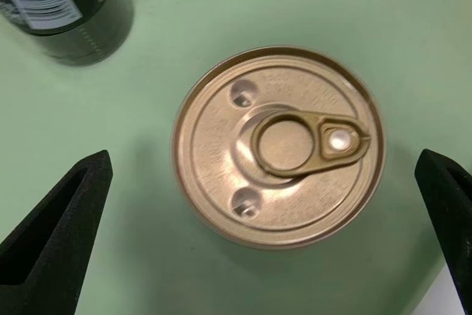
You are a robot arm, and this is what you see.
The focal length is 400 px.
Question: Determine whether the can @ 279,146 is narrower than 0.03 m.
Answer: no

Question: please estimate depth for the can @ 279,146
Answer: 4.9 in

